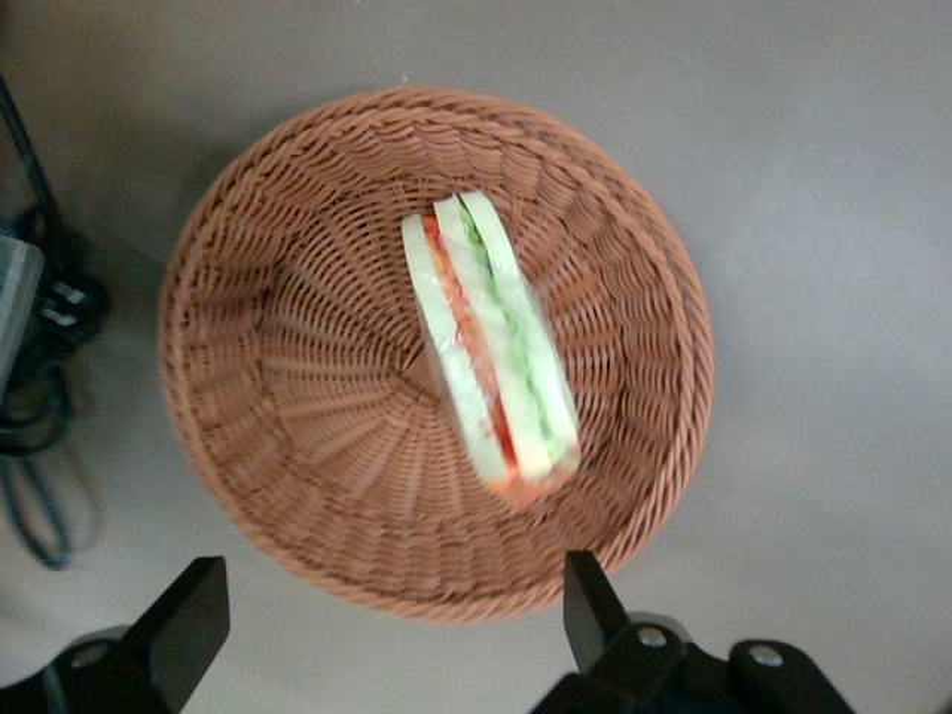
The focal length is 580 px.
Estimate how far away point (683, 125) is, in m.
0.30
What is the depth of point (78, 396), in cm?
39.0
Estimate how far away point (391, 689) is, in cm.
44.2
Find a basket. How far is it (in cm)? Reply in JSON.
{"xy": [281, 432], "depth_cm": 36.7}
